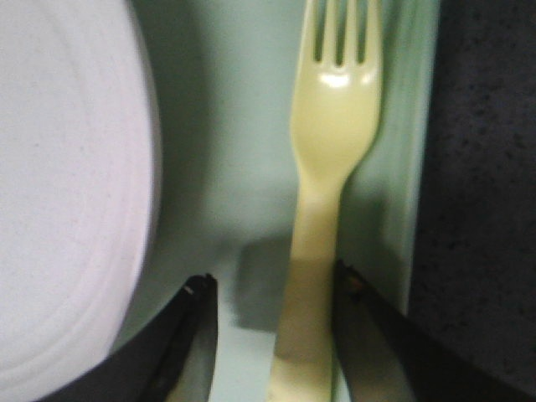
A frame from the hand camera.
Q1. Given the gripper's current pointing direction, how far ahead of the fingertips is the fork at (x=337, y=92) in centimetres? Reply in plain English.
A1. Measured along the approach axis, the fingertips are short of the fork at (x=337, y=92) by 2.1 centimetres.

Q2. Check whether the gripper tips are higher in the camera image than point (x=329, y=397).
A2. Yes.

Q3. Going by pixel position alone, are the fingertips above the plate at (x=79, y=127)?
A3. No.

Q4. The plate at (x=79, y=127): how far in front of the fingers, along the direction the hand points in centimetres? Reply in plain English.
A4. The gripper's remaining advance to be level with the plate at (x=79, y=127) is 4.4 centimetres.

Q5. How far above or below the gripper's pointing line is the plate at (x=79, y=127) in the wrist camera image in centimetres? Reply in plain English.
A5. The vertical component of the plate at (x=79, y=127)'s offset from the gripper axis, in the wrist image, is 4.1 centimetres up.

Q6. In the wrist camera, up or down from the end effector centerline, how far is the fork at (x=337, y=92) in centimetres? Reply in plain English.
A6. According to the wrist camera, the fork at (x=337, y=92) sits relative to the claw's center line at 5.6 centimetres up.

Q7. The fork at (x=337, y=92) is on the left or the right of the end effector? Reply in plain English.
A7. With the gripper as reference, the fork at (x=337, y=92) sits to the right.

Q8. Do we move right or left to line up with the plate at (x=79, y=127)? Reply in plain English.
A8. The side of the gripper that the plate at (x=79, y=127) is on is the left.

